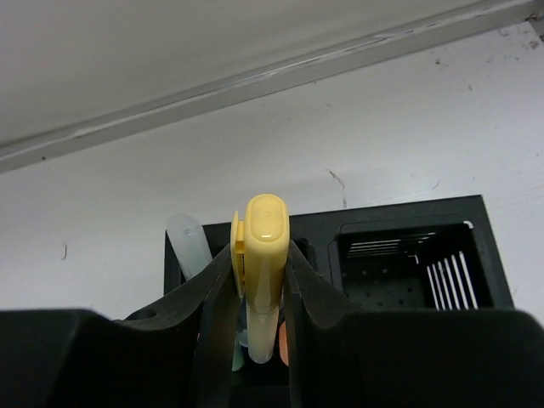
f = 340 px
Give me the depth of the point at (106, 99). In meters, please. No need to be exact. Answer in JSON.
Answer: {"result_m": 0.39}
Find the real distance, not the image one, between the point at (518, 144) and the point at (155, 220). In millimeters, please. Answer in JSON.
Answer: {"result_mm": 371}
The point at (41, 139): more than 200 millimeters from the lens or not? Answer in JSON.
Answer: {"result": true}
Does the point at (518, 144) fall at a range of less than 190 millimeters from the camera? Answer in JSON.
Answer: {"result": false}
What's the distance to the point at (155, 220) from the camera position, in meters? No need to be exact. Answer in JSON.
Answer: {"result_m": 0.35}
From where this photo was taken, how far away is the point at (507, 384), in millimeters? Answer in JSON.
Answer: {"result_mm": 29}
